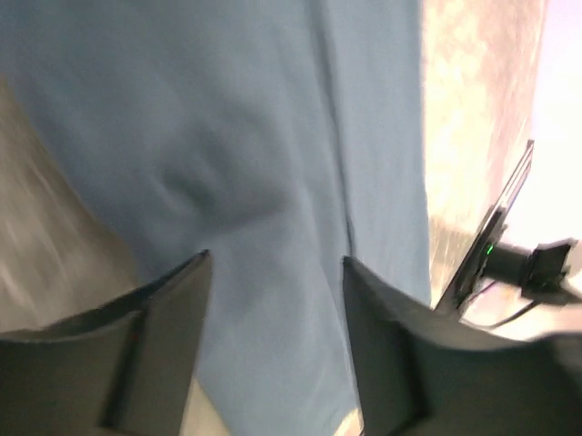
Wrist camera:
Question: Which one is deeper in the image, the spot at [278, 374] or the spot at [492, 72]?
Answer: spot at [492, 72]

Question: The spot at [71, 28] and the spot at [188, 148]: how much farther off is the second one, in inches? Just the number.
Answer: 1.6

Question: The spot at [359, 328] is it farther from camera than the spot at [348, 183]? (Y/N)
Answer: N

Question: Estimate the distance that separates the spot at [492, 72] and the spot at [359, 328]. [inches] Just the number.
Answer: 16.8

